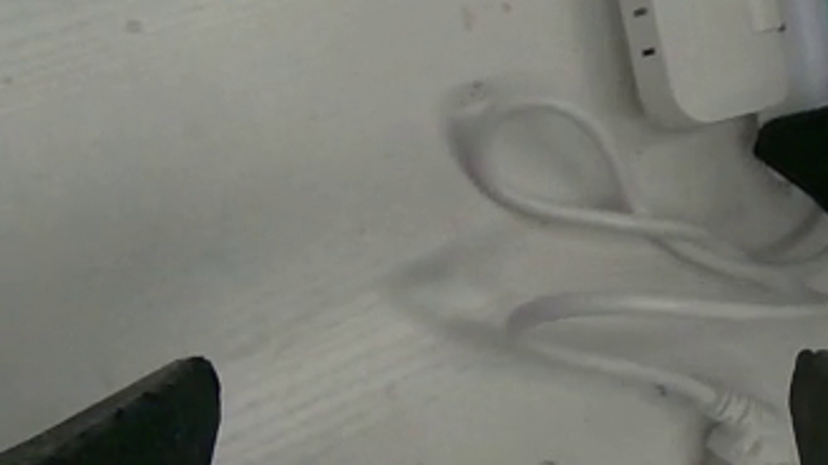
Q: Measuring the gap starting at the white plug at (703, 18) and ending at the gripper, which direction would the ruler point, from the camera's view, left or right?
A: left
Q: Suppose a grasp at the current spot misses the white plug. Seen from the camera, which side of the empty grasp is the white plug on, right or left?
A: right
